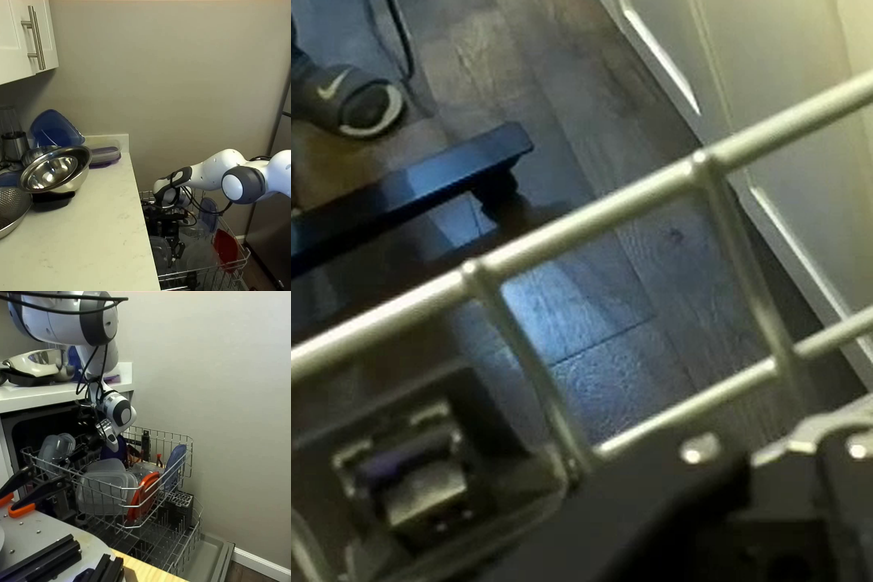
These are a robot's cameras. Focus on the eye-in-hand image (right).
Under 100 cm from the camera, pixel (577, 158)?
No.

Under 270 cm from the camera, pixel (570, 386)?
Yes.

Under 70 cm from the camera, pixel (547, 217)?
No.

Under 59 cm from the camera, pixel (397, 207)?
No.

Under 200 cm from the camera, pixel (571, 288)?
Yes.

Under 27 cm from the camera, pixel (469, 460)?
Yes.

